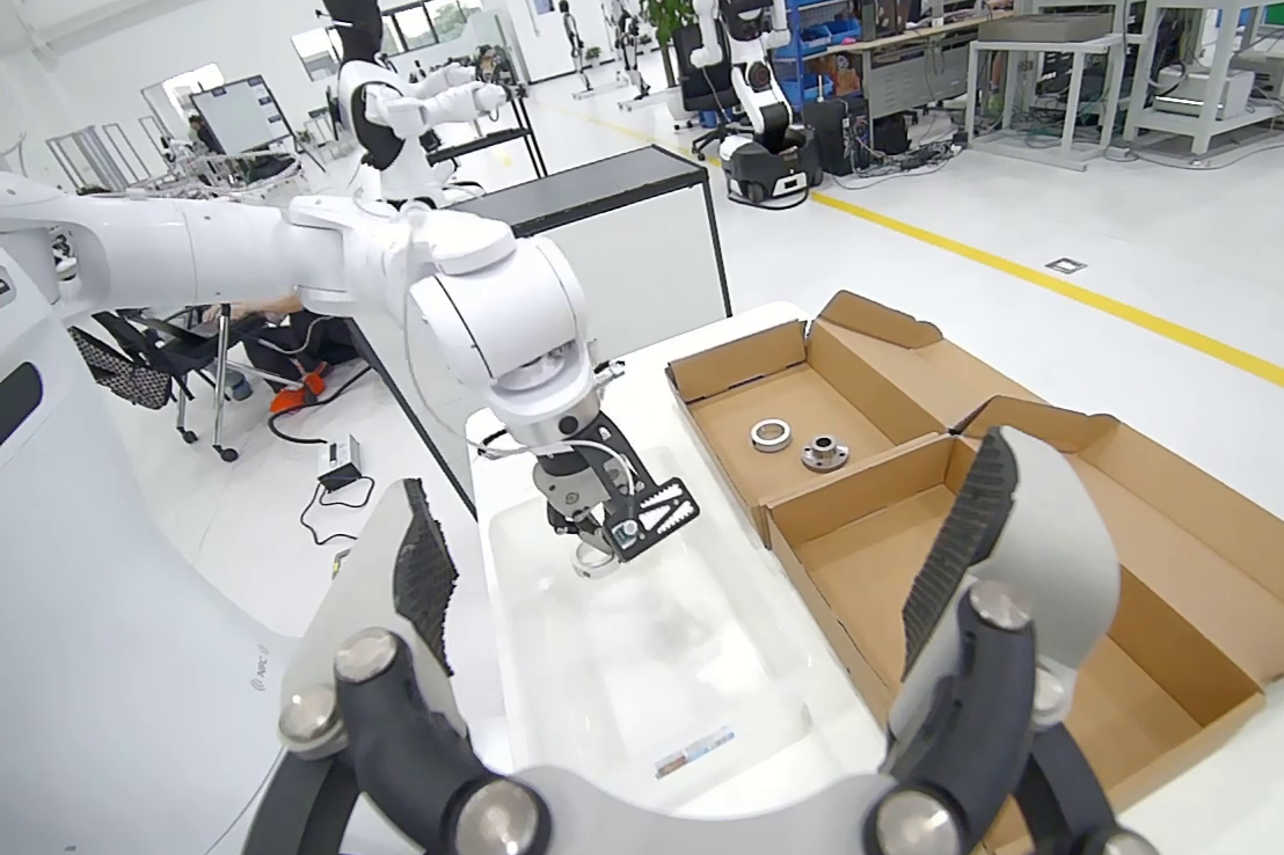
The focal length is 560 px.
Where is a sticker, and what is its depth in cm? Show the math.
Pixel: (713, 740)
Opposite edges: (655, 772), (732, 732)
Size in the image = sqrt((732 - 655)^2 + (772 - 732)^2) = 87 px
True size: about 6.7 cm
Depth = focal length * true size / size in the image = 560 * 6.7 / 87 = 43.1 cm
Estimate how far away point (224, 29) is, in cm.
471.0
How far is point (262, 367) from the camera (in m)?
2.467
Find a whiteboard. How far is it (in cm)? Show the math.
Pixel: (245, 116)
Opposite edges: (227, 83), (255, 148)
Size in the image = sqrt((255 - 227)^2 + (148 - 83)^2) = 71 px
True size: about 51.8 cm
Depth = focal length * true size / size in the image = 560 * 51.8 / 71 = 408.6 cm
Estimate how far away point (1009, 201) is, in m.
3.060
